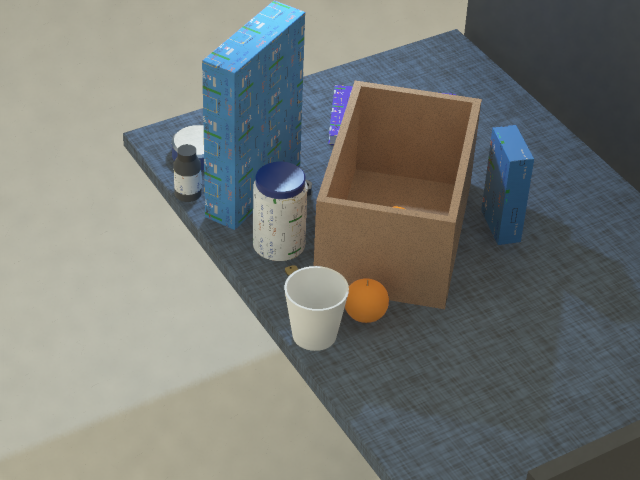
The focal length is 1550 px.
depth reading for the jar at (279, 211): 2.3m.
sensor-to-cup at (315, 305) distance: 2.2m.
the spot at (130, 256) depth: 3.4m.
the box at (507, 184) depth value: 2.3m.
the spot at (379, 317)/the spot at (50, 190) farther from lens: The spot at (50, 190).
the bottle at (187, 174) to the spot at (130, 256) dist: 1.1m.
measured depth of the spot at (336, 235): 2.2m.
